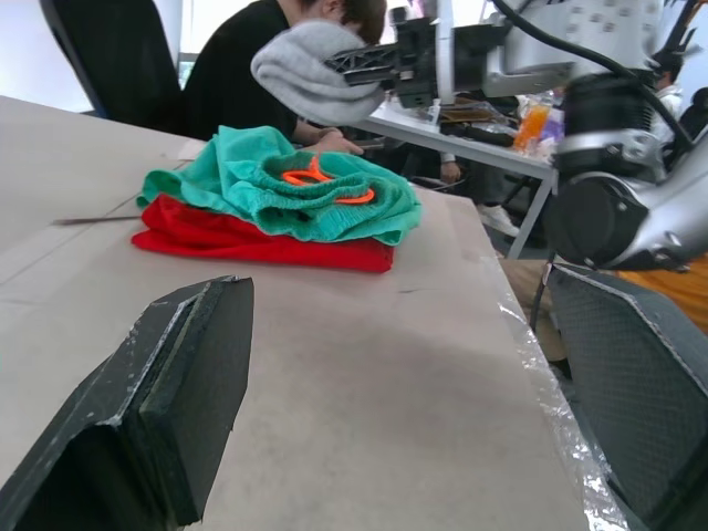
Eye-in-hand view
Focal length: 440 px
the spot at (451, 49) distance from lens: 11.2 inches
the spot at (146, 333) distance from lens: 2.7 inches
the spot at (14, 314) distance from lens: 10.2 inches
the spot at (532, 399) distance from lens: 11.7 inches
the spot at (257, 247) distance from lens: 14.7 inches
the spot at (680, 316) distance from lens: 2.7 inches
